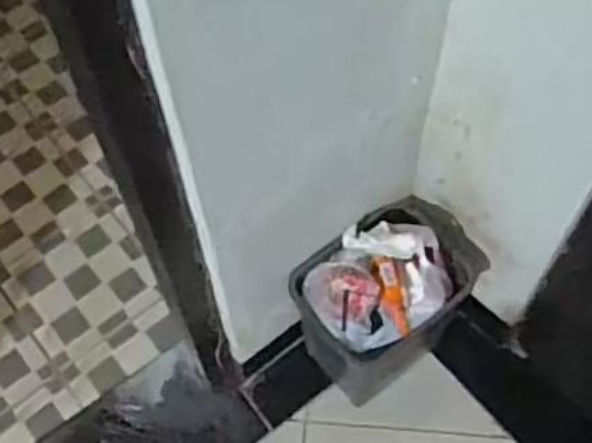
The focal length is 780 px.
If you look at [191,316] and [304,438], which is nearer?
[191,316]

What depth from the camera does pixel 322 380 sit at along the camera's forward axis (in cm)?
129.4

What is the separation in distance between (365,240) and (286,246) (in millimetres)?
119

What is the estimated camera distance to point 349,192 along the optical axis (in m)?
1.059

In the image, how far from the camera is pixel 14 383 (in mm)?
1359

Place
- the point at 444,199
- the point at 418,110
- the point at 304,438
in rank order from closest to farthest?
the point at 418,110 < the point at 444,199 < the point at 304,438

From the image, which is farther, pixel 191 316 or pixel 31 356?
pixel 31 356

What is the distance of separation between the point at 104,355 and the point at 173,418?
17.5cm

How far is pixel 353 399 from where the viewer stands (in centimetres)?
128.5

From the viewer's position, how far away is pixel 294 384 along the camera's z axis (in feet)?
4.267

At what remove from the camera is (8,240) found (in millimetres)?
1514

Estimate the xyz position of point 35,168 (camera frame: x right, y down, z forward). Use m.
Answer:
(-0.528, -0.107, 1.585)

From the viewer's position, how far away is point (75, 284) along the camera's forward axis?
4.734ft

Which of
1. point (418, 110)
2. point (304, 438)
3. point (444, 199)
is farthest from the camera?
point (304, 438)

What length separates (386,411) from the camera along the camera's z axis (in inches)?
50.61

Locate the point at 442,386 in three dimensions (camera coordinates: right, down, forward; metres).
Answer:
(0.244, 0.273, 1.281)

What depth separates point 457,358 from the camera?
135.2cm

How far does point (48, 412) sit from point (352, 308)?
0.601 metres

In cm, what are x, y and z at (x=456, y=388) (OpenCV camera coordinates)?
(26.6, 27.8, 128.0)

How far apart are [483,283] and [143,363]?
59.5 cm

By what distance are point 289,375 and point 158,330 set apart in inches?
9.96

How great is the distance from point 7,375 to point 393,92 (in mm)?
868

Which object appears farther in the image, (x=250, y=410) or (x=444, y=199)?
(x=250, y=410)
